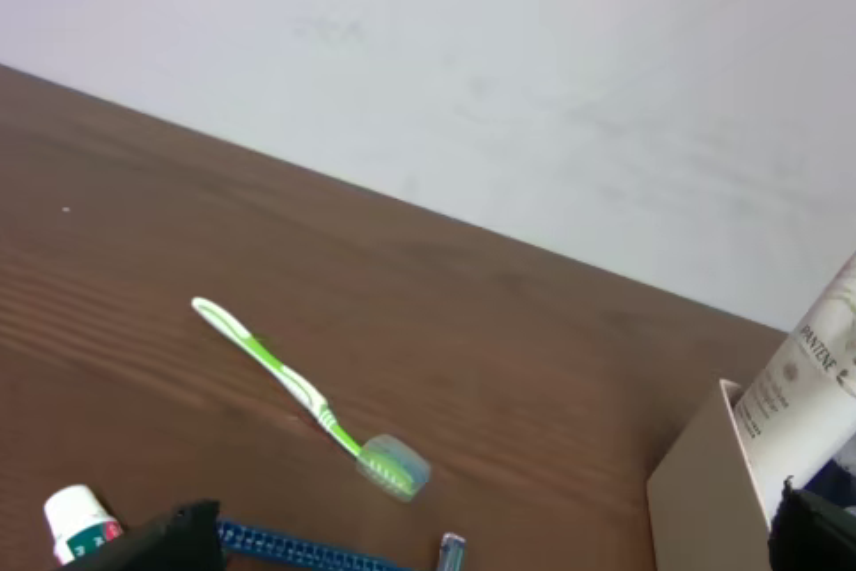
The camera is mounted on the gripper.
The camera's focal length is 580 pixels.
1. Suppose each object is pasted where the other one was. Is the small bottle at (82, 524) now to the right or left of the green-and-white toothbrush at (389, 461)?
Right
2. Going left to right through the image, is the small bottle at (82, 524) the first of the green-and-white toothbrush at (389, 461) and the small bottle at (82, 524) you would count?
Yes
